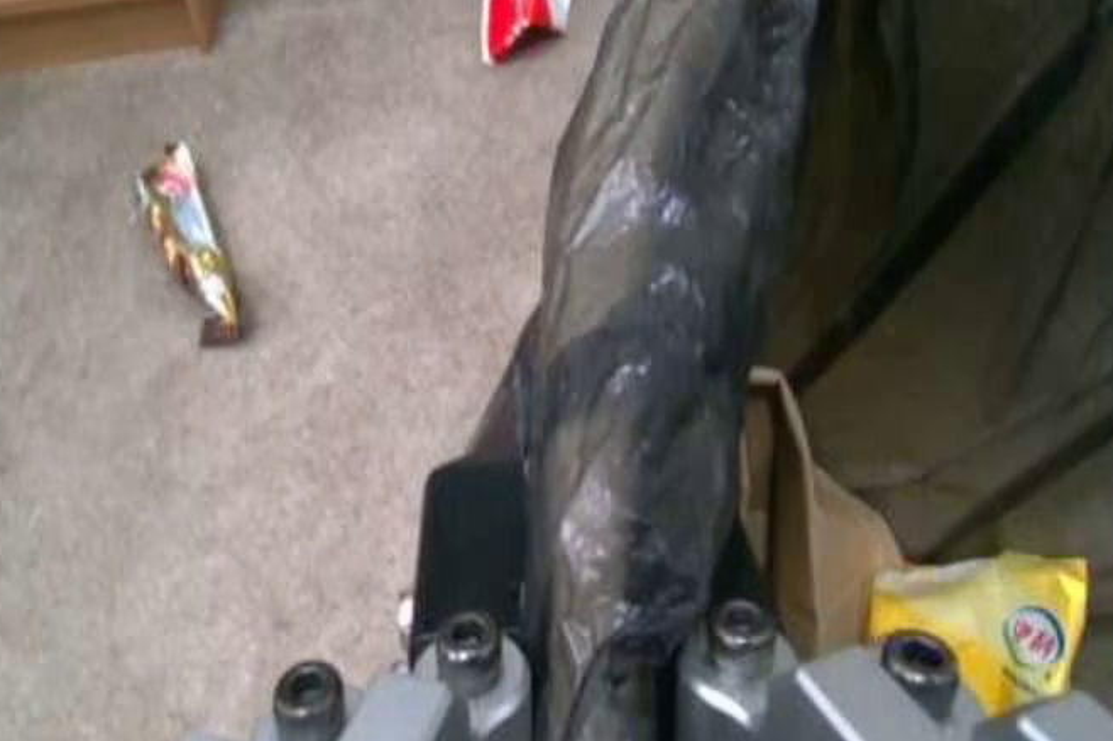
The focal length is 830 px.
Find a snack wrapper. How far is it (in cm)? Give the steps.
Position in the image: (169, 205)
Edges: (157, 163), (220, 343)
Span in the image = √((220 − 157)² + (343 − 163)²) = 191 px
Actual span ≈ 17.3 cm
Depth = focal length × actual span ÷ span in the image = 830 × 17.3 ÷ 191 = 75.2 cm
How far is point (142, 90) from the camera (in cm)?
91.1
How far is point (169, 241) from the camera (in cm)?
73.9
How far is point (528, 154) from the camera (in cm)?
80.1
